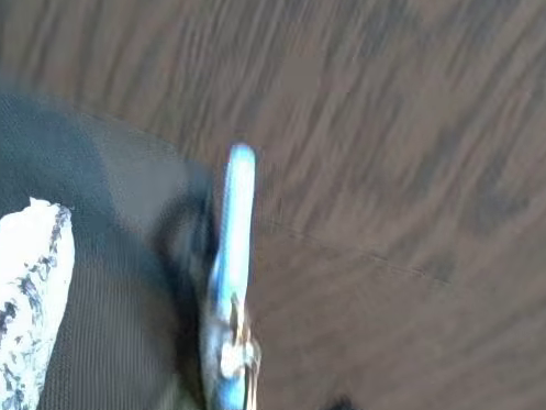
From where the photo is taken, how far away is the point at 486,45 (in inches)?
9.76

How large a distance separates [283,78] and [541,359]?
0.188 meters

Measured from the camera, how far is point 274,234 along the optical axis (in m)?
0.282

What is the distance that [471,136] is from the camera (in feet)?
0.870

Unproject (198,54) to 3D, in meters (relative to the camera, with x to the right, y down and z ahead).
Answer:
(-0.025, -0.050, 0.243)

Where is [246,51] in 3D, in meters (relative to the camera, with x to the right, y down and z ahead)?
(-0.009, -0.051, 0.244)

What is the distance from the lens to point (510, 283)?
11.91 inches

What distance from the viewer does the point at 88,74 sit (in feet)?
0.801

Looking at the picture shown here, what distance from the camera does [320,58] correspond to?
24.6 centimetres

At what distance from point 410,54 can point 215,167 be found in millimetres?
80

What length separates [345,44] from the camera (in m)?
0.245

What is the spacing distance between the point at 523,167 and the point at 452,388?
4.71 inches

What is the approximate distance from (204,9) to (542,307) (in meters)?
0.194

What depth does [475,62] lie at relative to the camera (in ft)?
0.823

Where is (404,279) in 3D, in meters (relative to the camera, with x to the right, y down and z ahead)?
(0.055, 0.032, 0.297)

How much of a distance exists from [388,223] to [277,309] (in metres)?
0.061

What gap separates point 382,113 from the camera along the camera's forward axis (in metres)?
0.258

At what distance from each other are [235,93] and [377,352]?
0.455 feet
